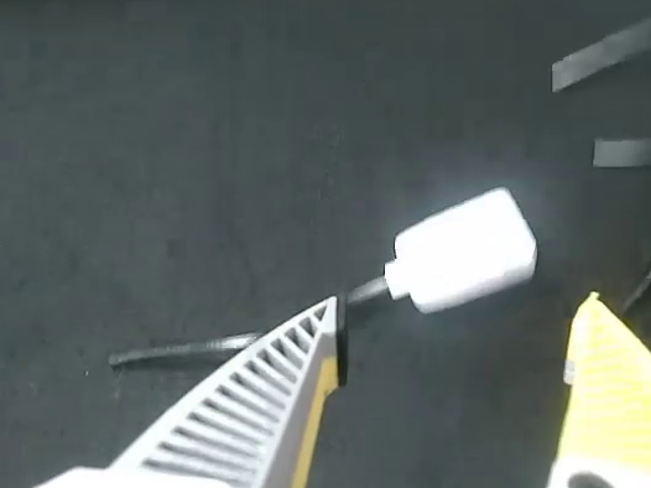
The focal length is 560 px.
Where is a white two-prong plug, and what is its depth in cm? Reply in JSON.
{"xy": [465, 250], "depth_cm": 20.8}
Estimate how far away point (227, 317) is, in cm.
23.5
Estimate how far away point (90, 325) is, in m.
0.246
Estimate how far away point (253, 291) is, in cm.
23.8
